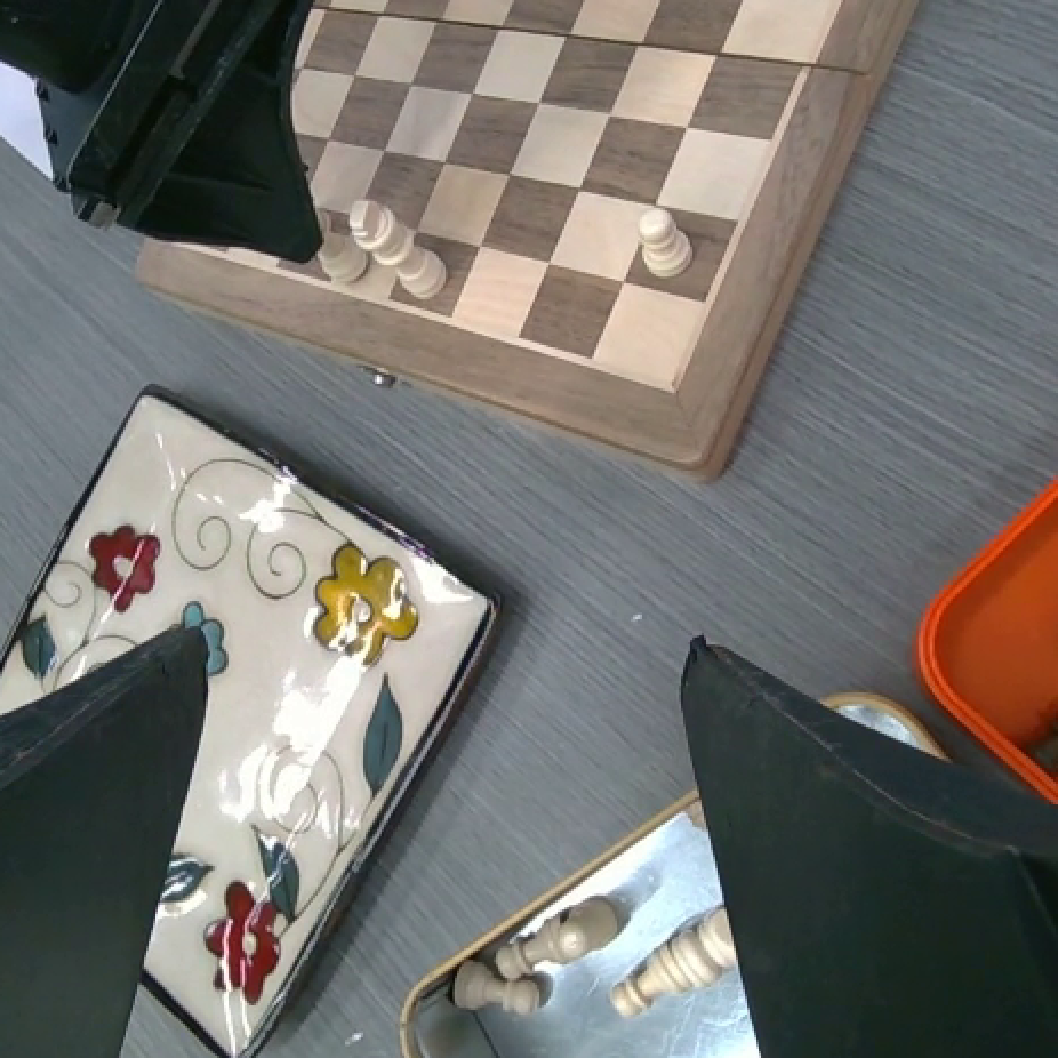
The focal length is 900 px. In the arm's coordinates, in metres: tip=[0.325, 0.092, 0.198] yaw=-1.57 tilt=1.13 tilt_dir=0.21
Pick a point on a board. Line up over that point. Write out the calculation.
Board: pixel (517, 126)
Where the gripper would land: (656, 699)
Offset right in the picture ≈ -0.040 m
Offset up in the picture ≈ 0.219 m
Picture right, in the arm's axes = (cos(yaw), sin(yaw)) = (cos(-1.57), sin(-1.57)) = (0.001, -1.000)
Picture up, in the arm's axes = (-sin(yaw), cos(yaw)) = (1.000, 0.001)
Move = offset right * picture right + offset up * picture up = -0.040 * (0.001, -1.000) + 0.219 * (1.000, 0.001) = (0.219, 0.040) m
New position = tip + move = (0.325, 0.092) + (0.219, 0.040) = (0.544, 0.132) m
Distance to move = sqrt(0.219^2 + 0.040^2) = 0.223 m
Lined up already (within 0.02 m)? 0.223 >= 0.02, so no
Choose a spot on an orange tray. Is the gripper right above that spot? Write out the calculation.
Orange tray: pixel (999, 656)
Where the gripper would land: (656, 699)
Offset right in the picture ≈ 0.106 m
Offset up in the picture ≈ 0.012 m
Picture right, in the arm's axes = (cos(yaw), sin(yaw)) = (cos(-1.57), sin(-1.57)) = (0.001, -1.000)
Picture up, in the arm's axes = (-sin(yaw), cos(yaw)) = (1.000, 0.001)
Move = offset right * picture right + offset up * picture up = 0.106 * (0.001, -1.000) + 0.012 * (1.000, 0.001) = (0.012, -0.106) m
New position = tip + move = (0.325, 0.092) + (0.012, -0.106) = (0.337, -0.014) m
Distance to move = sqrt(0.012^2 + (-0.106)^2) = 0.107 m
Lined up (within 0.02 m)? 0.107 >= 0.02, so no
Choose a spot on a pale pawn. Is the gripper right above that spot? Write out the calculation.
Pale pawn: pixel (579, 931)
Where the gripper would land: (656, 699)
Offset right in the picture ≈ -0.022 m
Offset up in the picture ≈ -0.074 m
Picture right, in the arm's axes = (cos(yaw), sin(yaw)) = (cos(-1.57), sin(-1.57)) = (0.001, -1.000)
Picture up, in the arm's axes = (-sin(yaw), cos(yaw)) = (1.000, 0.001)
Move = offset right * picture right + offset up * picture up = -0.022 * (0.001, -1.000) + (-0.074) * (1.000, 0.001) = (-0.074, 0.022) m
New position = tip + move = (0.325, 0.092) + (-0.074, 0.022) = (0.251, 0.114) m
Distance to move = sqrt((-0.074)^2 + 0.022^2) = 0.077 m
Lined up (within 0.02 m)? 0.077 >= 0.02, so no
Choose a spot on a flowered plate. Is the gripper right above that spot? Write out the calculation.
Flowered plate: pixel (346, 640)
Where the gripper would land: (656, 699)
Offset right in the picture ≈ -0.120 m
Offset up in the picture ≈ 0.024 m
Picture right, in the arm's axes = (cos(yaw), sin(yaw)) = (cos(-1.57), sin(-1.57)) = (0.001, -1.000)
Picture up, in the arm's axes = (-sin(yaw), cos(yaw)) = (1.000, 0.001)
Move = offset right * picture right + offset up * picture up = -0.120 * (0.001, -1.000) + 0.024 * (1.000, 0.001) = (0.024, 0.120) m
New position = tip + move = (0.325, 0.092) + (0.024, 0.120) = (0.349, 0.212) m
Distance to move = sqrt(0.024^2 + 0.120^2) = 0.122 m
Lined up (within 0.02 m)? 0.122 >= 0.02, so no
